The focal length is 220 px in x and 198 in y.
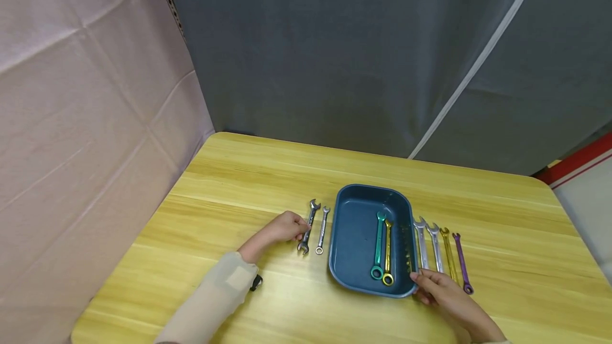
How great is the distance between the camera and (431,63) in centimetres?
43.7

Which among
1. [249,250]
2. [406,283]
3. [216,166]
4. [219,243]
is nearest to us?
[249,250]

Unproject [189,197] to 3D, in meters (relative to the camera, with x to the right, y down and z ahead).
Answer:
(-0.292, 0.073, 0.555)

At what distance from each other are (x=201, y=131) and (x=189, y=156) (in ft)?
0.376

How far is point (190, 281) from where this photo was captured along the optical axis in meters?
0.440

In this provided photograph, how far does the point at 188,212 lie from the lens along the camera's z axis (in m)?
0.528

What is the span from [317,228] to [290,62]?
0.415 meters

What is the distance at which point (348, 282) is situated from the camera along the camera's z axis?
1.441 feet

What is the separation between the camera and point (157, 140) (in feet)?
1.672

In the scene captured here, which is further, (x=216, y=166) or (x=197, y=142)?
(x=197, y=142)

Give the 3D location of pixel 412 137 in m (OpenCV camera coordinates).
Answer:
(0.278, -0.100, 0.591)

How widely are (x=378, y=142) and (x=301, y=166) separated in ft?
0.764

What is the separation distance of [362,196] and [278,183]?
21.8 cm

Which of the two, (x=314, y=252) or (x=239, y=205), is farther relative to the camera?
(x=239, y=205)

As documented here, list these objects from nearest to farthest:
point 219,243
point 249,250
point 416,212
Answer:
point 249,250
point 219,243
point 416,212

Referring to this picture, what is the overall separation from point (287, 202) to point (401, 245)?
279mm

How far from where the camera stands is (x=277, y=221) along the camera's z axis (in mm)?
441

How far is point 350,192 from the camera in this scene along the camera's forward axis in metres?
0.538

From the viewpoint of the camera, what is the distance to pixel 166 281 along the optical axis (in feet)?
1.433

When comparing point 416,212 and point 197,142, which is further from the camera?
point 197,142

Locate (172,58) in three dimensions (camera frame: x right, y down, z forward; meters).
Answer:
(-0.336, -0.315, 0.557)

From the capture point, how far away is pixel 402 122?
1.831 feet

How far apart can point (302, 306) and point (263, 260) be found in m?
0.122
